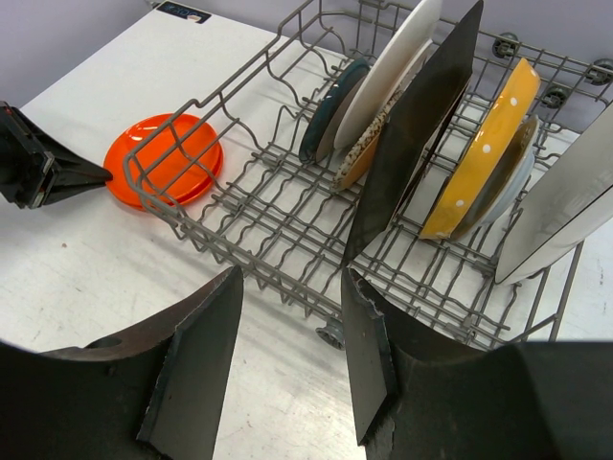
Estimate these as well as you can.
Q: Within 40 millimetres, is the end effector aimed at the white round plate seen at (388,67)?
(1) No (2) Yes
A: 1
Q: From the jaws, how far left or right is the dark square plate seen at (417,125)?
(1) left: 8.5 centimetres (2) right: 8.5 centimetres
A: 2
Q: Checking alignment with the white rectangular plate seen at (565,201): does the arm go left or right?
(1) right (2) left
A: 1
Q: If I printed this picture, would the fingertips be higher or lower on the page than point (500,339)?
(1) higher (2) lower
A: 1
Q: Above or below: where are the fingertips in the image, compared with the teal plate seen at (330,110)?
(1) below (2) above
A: 1
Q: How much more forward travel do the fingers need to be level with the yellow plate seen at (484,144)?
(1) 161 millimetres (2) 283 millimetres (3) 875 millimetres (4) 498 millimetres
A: 1
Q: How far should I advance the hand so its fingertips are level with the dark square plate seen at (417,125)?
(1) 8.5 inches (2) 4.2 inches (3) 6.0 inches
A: 3
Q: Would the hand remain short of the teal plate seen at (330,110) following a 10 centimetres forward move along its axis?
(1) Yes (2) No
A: 1
